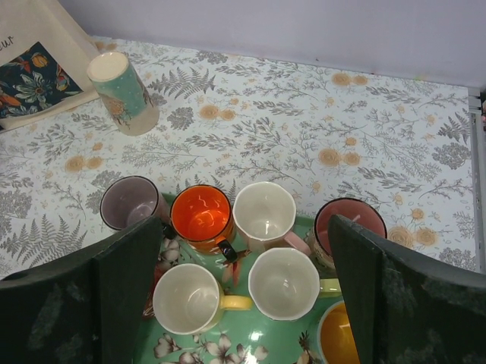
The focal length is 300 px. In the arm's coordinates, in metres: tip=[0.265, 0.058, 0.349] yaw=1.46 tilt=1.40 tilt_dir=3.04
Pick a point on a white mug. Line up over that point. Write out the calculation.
White mug: at (263, 208)
Where the gripper would land: (261, 301)
Offset right in the image ≈ 0.007 m
Offset up in the image ≈ 0.129 m
Image right, in the arm's axes = (cos(yaw), sin(yaw)) = (cos(1.46), sin(1.46)) = (0.111, 0.994)
Image up, in the arm's axes = (-sin(yaw), cos(yaw)) = (-0.994, 0.111)
Move = offset right · image right + offset up · image up = 0.007 · (0.111, 0.994) + 0.129 · (-0.994, 0.111) = (-0.127, 0.021) m
New position = tip + move = (0.265, 0.058) + (-0.127, 0.021) = (0.138, 0.079) m
Distance to move = √((-0.127)² + 0.021²) = 0.129 m
Lined up before the move (within 0.02 m)? 0.129 ≥ 0.02, so no
